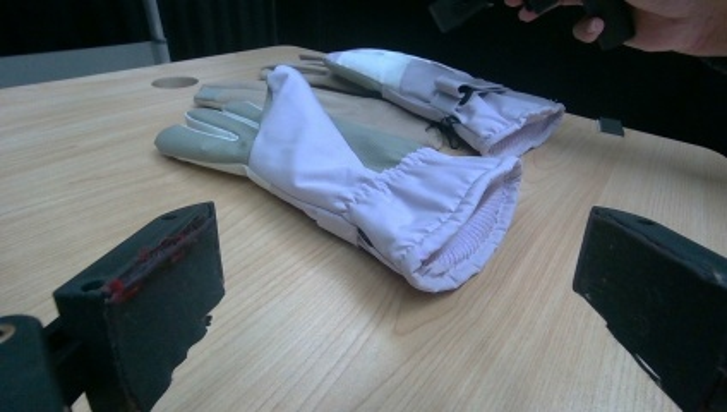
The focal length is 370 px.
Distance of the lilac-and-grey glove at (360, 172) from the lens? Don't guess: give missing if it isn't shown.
20.0 centimeters

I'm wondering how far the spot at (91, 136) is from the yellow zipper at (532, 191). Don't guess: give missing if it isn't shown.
missing

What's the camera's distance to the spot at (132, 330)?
6.0 centimeters

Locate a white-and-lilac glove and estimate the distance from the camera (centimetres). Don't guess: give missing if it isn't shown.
(455, 95), 31.4 centimeters

